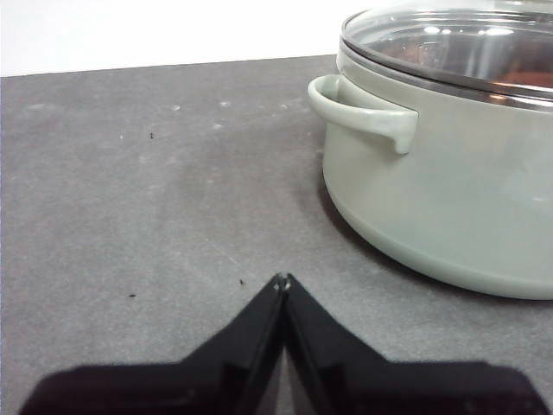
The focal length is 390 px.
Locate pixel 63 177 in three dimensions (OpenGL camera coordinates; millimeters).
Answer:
(-213, 29, -383)

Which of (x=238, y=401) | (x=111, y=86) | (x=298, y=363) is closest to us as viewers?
(x=238, y=401)

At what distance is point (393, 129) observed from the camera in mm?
205

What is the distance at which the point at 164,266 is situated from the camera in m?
0.284

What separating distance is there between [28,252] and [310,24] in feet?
1.936

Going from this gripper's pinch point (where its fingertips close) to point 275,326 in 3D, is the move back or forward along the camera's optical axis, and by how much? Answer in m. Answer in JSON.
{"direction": "back", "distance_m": 0.028}

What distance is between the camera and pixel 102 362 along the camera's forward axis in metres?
0.223

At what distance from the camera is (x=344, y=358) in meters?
0.079

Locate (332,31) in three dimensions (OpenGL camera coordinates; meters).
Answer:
(0.089, 0.320, -0.714)

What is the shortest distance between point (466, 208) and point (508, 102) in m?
0.058

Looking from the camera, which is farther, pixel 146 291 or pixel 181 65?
pixel 181 65

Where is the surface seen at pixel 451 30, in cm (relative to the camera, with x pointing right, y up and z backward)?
(14.7, 15.5, -34.5)

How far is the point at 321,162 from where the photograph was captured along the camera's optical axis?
406 millimetres

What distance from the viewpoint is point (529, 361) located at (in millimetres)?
222

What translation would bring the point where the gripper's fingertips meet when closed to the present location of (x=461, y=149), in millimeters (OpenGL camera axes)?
(89, 56, -64)

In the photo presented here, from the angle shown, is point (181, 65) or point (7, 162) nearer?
point (7, 162)

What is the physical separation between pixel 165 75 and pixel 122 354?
1.694 ft

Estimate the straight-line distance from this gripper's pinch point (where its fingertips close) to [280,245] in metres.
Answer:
0.170

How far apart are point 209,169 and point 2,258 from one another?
0.186 metres

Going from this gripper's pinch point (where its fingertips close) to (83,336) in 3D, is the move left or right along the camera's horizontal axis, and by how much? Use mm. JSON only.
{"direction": "left", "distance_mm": 120}

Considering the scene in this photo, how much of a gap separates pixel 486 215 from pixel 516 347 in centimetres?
8.6

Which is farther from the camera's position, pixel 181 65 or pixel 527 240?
pixel 181 65

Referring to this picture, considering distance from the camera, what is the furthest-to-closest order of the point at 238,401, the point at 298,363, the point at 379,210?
1. the point at 379,210
2. the point at 298,363
3. the point at 238,401

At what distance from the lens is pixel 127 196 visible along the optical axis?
35.6 cm

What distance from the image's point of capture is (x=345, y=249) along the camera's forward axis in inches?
11.73

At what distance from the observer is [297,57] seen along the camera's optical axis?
72.0cm

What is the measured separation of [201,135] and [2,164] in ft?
0.670
